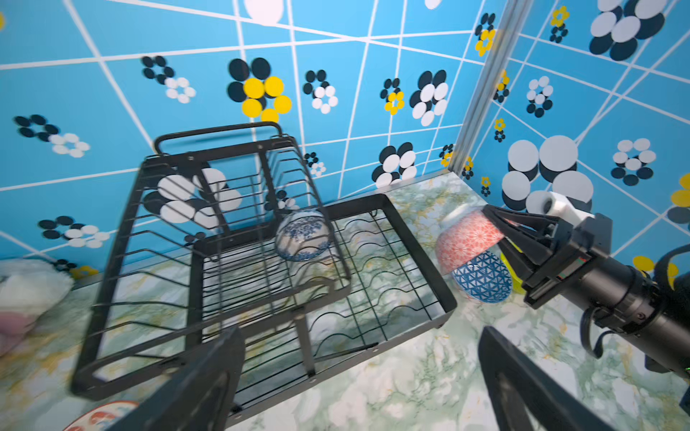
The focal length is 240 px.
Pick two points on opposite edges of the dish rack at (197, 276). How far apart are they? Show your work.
Actual span ≈ 43.3 cm
Opposite edges: (114, 241), (426, 330)
Apparent span = √((426 - 114)² + (330 - 241)²) = 324 px
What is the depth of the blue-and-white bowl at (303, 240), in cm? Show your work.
Actual span ≈ 9.4 cm
Opposite edges: (275, 240), (328, 231)
Apparent span = √((328 - 275)² + (240 - 231)²) = 54 px
Distance = focal length × actual span / apparent span = 240 × 9.4 / 54 = 41.8 cm
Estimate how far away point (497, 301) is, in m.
0.442
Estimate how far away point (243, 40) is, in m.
0.379
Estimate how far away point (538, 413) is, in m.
0.065
